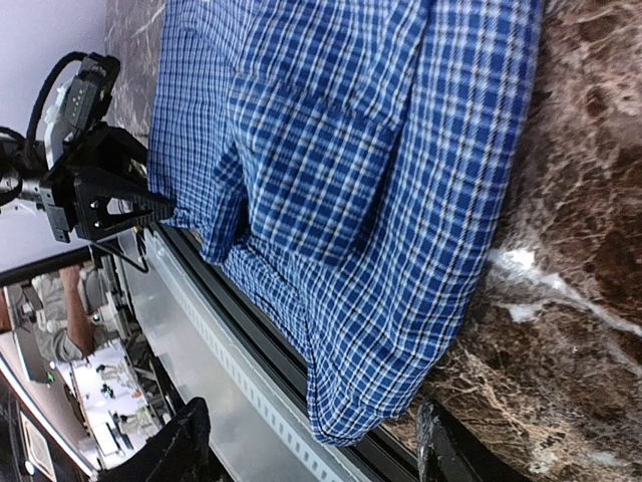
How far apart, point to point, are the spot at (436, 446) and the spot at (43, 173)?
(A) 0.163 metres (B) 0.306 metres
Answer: (B)
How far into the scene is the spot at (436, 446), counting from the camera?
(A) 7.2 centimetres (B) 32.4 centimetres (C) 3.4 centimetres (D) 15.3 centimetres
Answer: (A)
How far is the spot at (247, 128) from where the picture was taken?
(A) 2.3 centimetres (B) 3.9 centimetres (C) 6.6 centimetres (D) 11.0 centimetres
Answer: (D)
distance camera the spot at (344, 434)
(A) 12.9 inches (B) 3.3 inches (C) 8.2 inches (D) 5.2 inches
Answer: (D)
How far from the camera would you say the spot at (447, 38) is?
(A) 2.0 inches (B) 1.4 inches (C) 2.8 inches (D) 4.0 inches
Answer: (C)
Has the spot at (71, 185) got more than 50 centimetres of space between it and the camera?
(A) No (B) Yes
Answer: (A)
